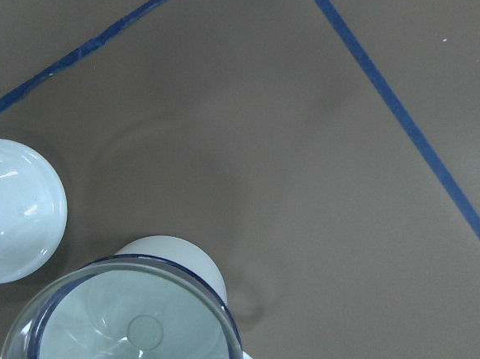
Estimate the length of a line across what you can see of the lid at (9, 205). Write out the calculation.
Physical span ≈ 10.2 cm
Endpoints: (9, 140), (9, 281)
Span in the image = 281 - 140 = 141 px
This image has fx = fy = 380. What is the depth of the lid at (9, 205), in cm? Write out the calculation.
Distance from the camera = focal length · physical span / span in the image = 380 · 10.2 / 141 = 27.5 cm
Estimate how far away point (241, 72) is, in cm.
29.3
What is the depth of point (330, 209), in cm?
29.0
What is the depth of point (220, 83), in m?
0.29
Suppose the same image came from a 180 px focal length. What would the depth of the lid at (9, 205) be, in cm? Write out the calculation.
Distance from the camera = focal length · physical span / span in the image = 180 · 10.2 / 141 = 13.0 cm
